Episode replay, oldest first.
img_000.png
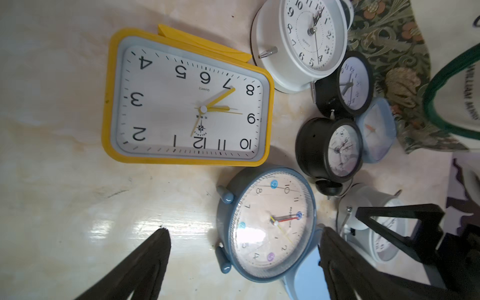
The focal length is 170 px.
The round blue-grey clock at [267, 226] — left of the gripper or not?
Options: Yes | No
No
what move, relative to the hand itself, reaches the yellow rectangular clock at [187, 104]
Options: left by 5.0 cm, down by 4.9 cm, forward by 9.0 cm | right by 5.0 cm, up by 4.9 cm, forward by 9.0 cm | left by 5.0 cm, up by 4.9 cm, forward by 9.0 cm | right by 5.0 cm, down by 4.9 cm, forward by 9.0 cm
left by 5.0 cm, up by 4.9 cm, forward by 9.0 cm
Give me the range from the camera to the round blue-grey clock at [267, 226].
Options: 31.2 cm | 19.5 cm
19.5 cm
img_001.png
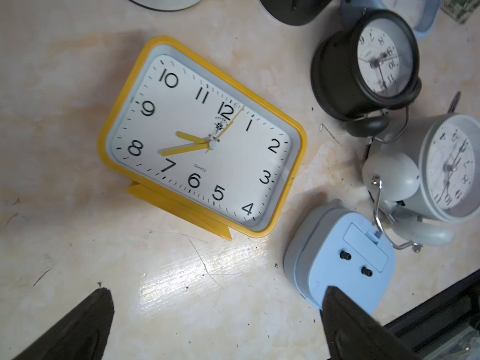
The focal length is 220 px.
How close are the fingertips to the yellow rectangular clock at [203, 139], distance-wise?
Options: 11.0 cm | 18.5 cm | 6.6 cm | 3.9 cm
11.0 cm
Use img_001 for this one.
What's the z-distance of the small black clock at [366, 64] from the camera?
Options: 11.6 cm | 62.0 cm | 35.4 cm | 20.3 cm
20.3 cm
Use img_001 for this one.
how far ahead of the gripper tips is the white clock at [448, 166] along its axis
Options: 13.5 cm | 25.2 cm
13.5 cm
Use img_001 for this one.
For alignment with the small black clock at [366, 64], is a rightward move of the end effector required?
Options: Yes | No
Yes
